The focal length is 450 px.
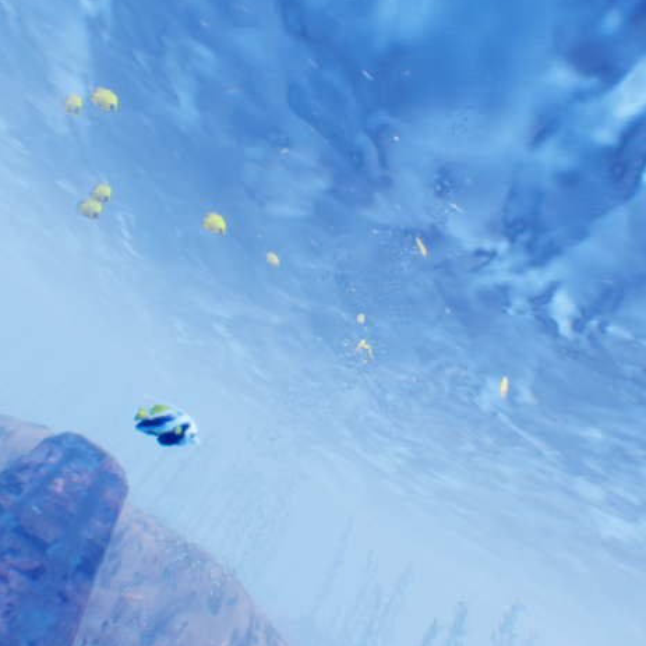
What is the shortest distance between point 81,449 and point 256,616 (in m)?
5.22

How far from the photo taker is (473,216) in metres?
10.9

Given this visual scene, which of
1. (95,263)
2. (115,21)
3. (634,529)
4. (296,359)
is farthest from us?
(95,263)

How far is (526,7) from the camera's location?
6.68 metres

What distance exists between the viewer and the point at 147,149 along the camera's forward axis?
57.8 ft

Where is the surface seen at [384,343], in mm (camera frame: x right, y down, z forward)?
(2771, 842, 19641)

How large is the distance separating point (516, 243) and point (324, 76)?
20.5 feet

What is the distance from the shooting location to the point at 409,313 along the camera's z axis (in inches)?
647

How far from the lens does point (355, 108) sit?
10.3 meters

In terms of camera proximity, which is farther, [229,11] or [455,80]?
[229,11]

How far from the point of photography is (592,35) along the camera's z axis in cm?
648

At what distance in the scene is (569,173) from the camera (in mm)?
8559

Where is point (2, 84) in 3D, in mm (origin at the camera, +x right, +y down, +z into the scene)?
(-14271, -10760, 20187)

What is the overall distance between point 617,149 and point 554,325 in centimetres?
599

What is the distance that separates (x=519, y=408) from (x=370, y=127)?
12620 mm

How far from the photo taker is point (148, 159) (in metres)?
18.2

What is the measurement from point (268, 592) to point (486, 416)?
3388 centimetres

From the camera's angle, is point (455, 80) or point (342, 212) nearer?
point (455, 80)

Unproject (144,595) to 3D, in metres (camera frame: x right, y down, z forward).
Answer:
(-3.35, 5.13, 9.36)

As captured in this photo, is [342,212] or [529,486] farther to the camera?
[529,486]

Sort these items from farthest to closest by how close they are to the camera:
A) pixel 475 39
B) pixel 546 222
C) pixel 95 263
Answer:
pixel 95 263
pixel 546 222
pixel 475 39

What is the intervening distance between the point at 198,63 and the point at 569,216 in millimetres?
10540

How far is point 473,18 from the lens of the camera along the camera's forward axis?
286 inches
